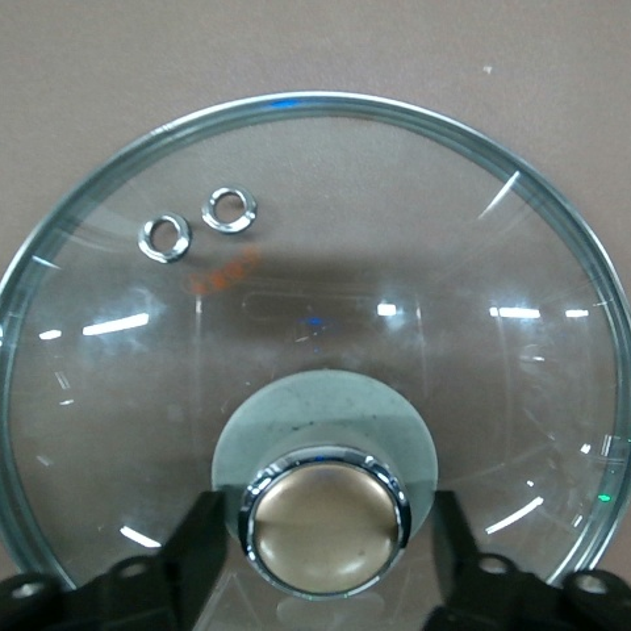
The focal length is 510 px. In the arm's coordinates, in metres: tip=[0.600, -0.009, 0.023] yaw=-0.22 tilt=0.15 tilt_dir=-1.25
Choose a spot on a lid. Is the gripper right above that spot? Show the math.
Lid: at (270, 239)
Spot straight below the gripper: (328, 513)
Error right in the image ≈ -0.016 m
Error up in the image ≈ 0.087 m
Image right, in the arm's axes = (cos(yaw), sin(yaw)) = (cos(-0.22), sin(-0.22)) = (0.976, -0.218)
Image up, in the arm's axes = (-sin(yaw), cos(yaw)) = (0.218, 0.976)
Move = error right × image right + error up × image up = -0.016 × (0.976, -0.218) + 0.087 × (0.218, 0.976) = (0.003, 0.088) m
Target = tip + move = (0.600, -0.009) + (0.003, 0.088) = (0.603, 0.079) m
Distance to move = √(0.003² + 0.088²) = 0.088 m
Lined up (within 0.02 m)? 0.088 ≥ 0.02, so no
